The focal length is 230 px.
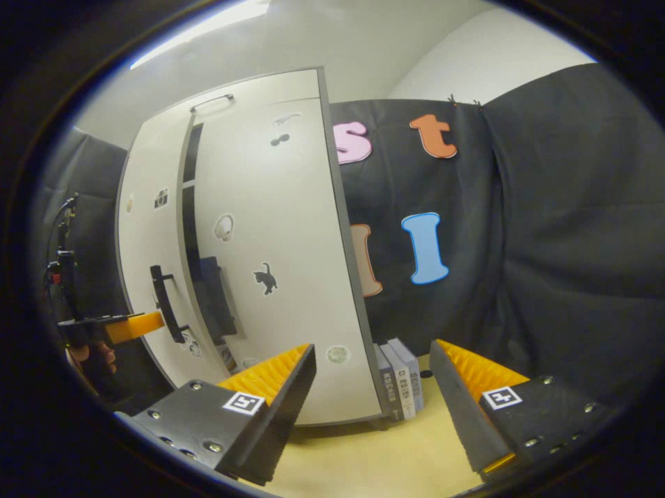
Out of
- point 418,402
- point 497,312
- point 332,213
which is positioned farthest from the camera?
point 497,312

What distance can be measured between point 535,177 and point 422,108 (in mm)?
625

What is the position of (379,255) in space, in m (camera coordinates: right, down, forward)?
(0.169, 0.027, 0.787)

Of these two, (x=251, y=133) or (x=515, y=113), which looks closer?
(x=251, y=133)

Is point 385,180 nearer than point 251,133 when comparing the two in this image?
No

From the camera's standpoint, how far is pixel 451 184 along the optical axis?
74.4 cm

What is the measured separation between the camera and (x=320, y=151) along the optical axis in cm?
36.6

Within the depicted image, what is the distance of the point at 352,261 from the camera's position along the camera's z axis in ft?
1.19

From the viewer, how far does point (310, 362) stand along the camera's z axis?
133 mm

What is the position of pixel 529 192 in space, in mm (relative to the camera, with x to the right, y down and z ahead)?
(685, -241, 531)

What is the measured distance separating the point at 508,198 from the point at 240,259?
0.92 m

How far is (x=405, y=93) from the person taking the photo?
0.99 metres

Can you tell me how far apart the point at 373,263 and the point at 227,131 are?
66.0 centimetres

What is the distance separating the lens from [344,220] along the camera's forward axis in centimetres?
36.2

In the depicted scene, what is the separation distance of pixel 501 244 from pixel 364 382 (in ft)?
2.49

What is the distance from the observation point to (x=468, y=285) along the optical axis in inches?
28.43

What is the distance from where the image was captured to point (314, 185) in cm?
36.6
